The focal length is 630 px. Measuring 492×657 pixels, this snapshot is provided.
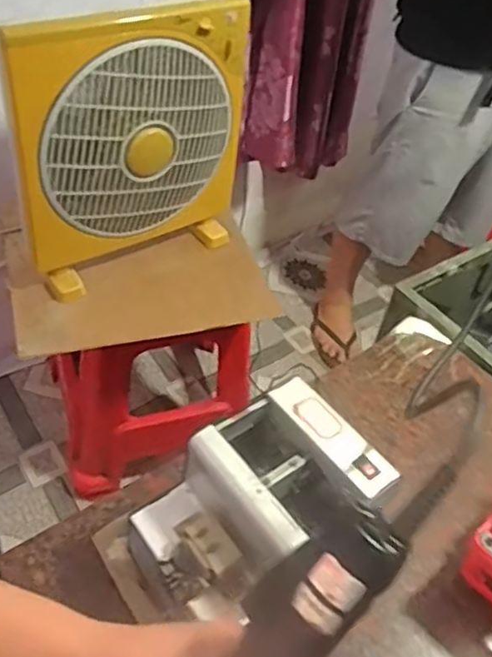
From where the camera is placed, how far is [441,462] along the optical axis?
0.722 m

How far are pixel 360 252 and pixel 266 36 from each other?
2.061 ft

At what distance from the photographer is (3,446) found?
58.47 inches

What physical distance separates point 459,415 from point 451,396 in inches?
1.09

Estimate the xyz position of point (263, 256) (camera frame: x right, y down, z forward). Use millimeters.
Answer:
(58, -243, 2087)

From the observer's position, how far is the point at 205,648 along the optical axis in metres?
0.348

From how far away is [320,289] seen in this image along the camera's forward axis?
204.2 cm

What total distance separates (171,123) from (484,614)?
0.737 metres

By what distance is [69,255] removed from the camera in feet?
3.358

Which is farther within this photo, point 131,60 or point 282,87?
point 282,87

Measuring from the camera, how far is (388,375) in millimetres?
805

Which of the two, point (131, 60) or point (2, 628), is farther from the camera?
point (131, 60)

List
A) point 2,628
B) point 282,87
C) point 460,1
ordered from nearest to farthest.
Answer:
point 2,628, point 460,1, point 282,87

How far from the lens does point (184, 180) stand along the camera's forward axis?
1.044 metres

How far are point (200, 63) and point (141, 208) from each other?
25.4cm

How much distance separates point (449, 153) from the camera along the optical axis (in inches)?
54.54

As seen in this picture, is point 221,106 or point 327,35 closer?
point 221,106

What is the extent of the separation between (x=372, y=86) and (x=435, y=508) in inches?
60.69

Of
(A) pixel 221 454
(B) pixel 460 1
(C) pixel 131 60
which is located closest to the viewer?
(A) pixel 221 454

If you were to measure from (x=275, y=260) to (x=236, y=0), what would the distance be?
1.195 metres

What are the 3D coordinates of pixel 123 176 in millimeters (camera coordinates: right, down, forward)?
(-193, -239, 962)

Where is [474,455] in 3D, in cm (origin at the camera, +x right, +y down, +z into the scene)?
(25.1, 13.7, 72.6)

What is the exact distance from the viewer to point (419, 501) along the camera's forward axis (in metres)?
0.688
